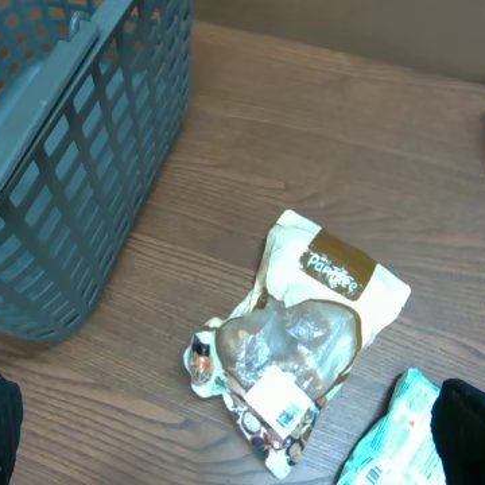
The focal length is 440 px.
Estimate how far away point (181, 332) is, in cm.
43.8
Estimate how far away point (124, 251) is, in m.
0.482
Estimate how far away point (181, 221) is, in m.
0.499
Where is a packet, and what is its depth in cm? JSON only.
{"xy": [270, 357], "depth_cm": 38.7}
